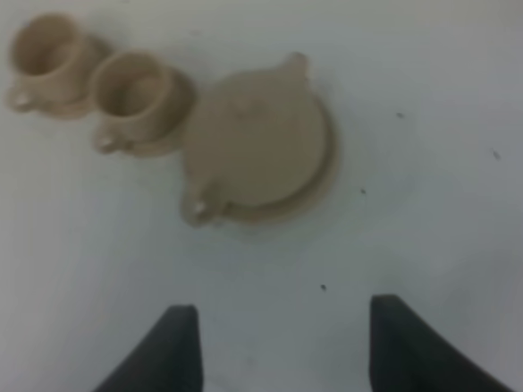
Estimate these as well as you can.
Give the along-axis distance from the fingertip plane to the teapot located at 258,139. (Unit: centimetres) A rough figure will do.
21 centimetres
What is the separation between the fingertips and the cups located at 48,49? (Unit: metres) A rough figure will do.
0.35 metres
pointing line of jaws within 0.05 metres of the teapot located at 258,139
yes
